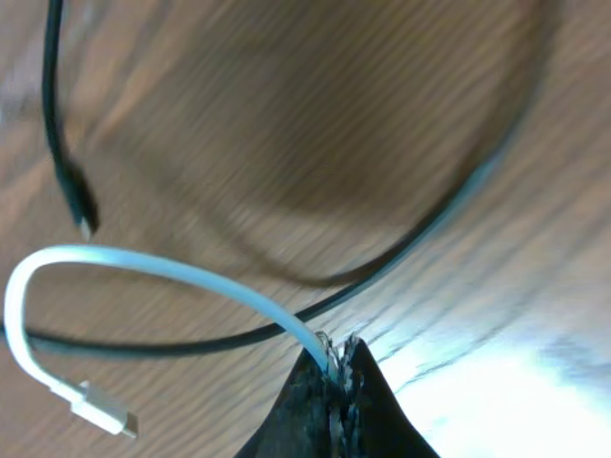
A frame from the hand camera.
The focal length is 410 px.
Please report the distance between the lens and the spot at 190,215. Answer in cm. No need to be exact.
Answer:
18
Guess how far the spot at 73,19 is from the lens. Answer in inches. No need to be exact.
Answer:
7
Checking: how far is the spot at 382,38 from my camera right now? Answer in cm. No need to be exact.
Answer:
15
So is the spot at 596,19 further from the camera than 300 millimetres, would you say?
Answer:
No
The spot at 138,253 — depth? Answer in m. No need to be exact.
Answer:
0.18
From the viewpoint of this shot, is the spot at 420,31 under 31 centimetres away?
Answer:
Yes
